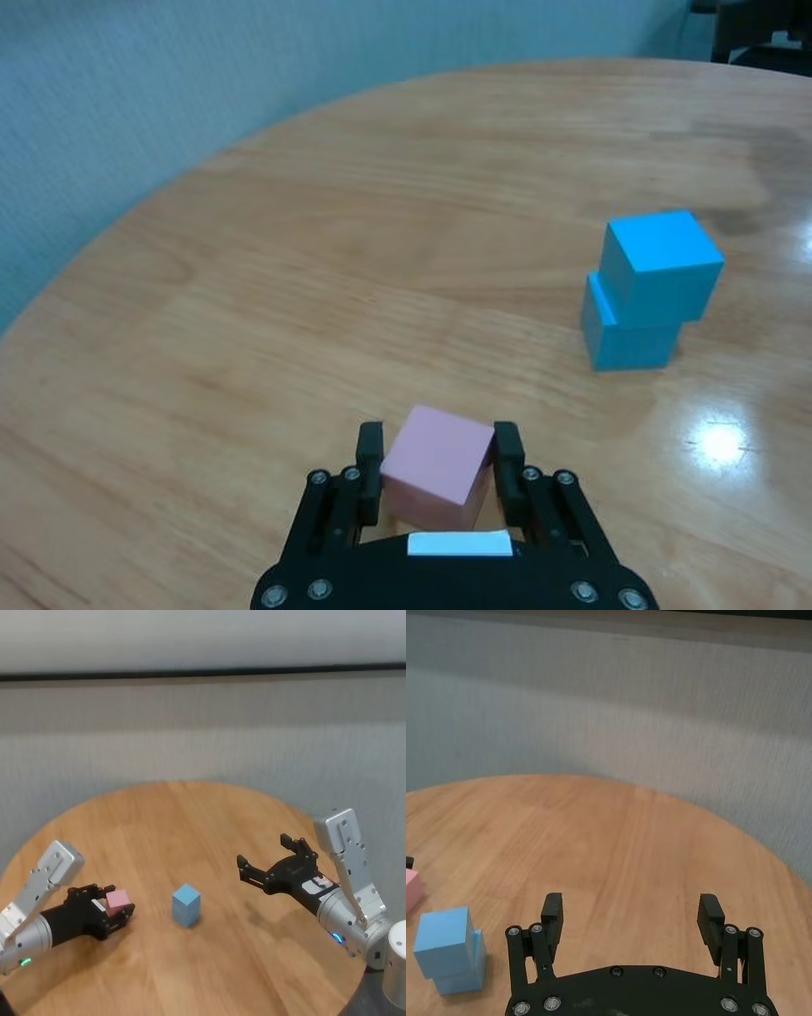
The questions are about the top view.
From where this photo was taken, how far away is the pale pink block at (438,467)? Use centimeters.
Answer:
16.3 cm
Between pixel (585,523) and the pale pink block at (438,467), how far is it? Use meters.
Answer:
0.050 m
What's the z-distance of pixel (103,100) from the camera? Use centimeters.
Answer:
34.7 cm
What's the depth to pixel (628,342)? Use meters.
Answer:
0.197 m
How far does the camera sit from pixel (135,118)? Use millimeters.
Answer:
367 mm
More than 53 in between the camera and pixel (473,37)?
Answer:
nope
